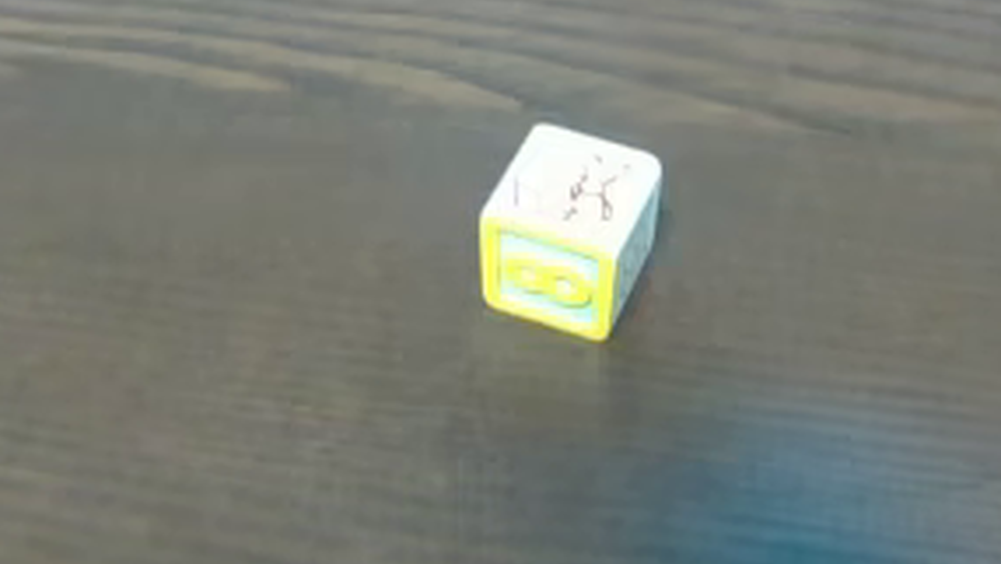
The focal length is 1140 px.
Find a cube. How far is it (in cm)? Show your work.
Location: (572, 204)
Edges: (540, 320), (592, 138)
Size in pixels = √((592 - 540)² + (320 - 138)²) = 189 px
Actual size ≈ 4.1 cm
Distance from the camera = focal length × actual size / size in pixels = 1140 × 4.1 / 189 = 24.7 cm
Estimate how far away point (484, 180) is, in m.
0.28
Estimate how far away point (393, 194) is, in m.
0.28
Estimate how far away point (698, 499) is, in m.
0.23
